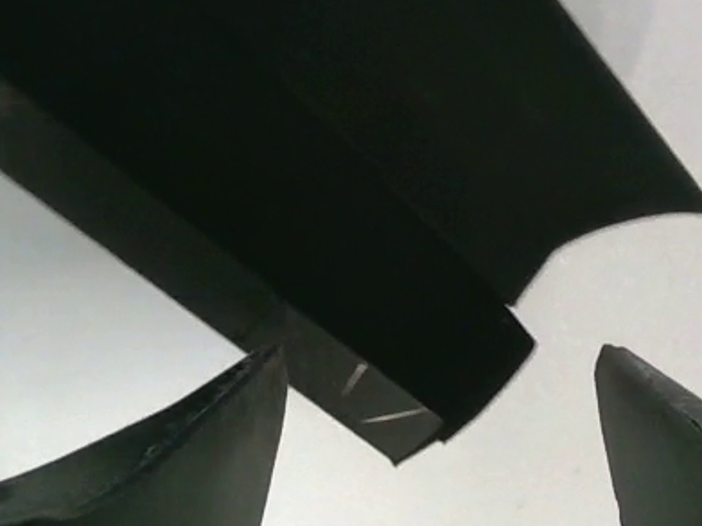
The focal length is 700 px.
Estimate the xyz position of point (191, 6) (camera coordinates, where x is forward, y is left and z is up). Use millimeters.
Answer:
(159, 34, 56)

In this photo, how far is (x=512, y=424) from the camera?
214mm

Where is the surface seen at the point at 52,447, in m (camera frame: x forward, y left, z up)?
(0.196, 0.078, -0.049)

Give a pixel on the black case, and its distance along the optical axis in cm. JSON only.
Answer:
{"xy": [313, 135], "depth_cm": 17.1}

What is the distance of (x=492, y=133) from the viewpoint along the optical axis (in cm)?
17.9

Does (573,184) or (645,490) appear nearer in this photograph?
(645,490)

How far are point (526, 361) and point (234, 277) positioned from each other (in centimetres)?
9.0

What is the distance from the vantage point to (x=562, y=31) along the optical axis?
17.3 cm

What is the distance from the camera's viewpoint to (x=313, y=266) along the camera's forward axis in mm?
175

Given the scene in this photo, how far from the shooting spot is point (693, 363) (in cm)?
21.6

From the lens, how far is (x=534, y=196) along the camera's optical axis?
0.186 m

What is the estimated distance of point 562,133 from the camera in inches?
7.13

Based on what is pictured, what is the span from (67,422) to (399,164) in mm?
110

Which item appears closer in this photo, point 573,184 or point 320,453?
point 573,184

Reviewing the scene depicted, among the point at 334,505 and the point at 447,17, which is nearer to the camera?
the point at 447,17

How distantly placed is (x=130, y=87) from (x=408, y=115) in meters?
0.064

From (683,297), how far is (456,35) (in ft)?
0.357

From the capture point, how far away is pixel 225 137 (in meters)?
0.167
